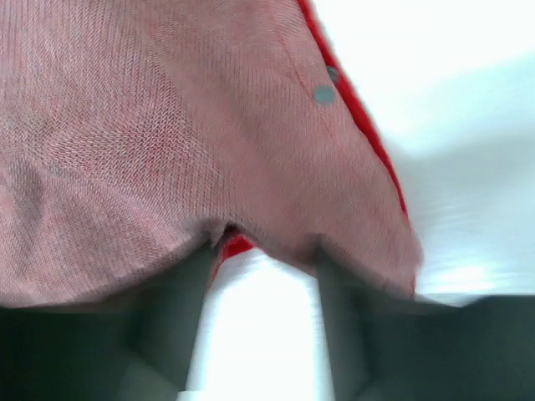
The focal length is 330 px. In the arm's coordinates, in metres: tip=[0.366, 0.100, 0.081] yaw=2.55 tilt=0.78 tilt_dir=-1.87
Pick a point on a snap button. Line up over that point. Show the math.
Snap button: pixel (323, 93)
Going straight down, the gripper lands at: (293, 217)
Gap right in the picture ≈ 0.018 m
Gap up in the picture ≈ 0.076 m
Picture right, in the arm's axes = (cos(yaw), sin(yaw)) = (cos(2.55), sin(2.55)) = (-0.830, 0.558)
Picture up, in the arm's axes = (-sin(yaw), cos(yaw)) = (-0.558, -0.830)
Move = gap right × picture right + gap up × picture up = 0.018 × (-0.830, 0.558) + 0.076 × (-0.558, -0.830) = (-0.057, -0.053) m
Goal = tip + move = (0.366, 0.100) + (-0.057, -0.053) = (0.309, 0.047) m
Distance to move = √((-0.057)² + (-0.053)²) = 0.078 m
Lined up already (within 0.02 m)? 0.078 ≥ 0.02, so no
